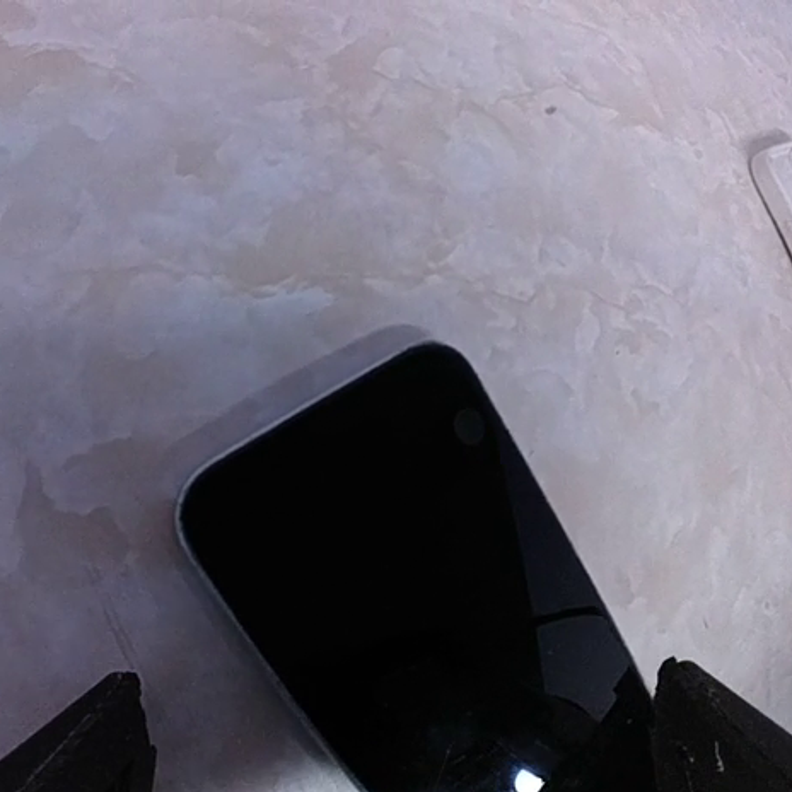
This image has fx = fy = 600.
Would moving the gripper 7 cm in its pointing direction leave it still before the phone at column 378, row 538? No.
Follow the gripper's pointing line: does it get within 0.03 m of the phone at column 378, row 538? Yes.
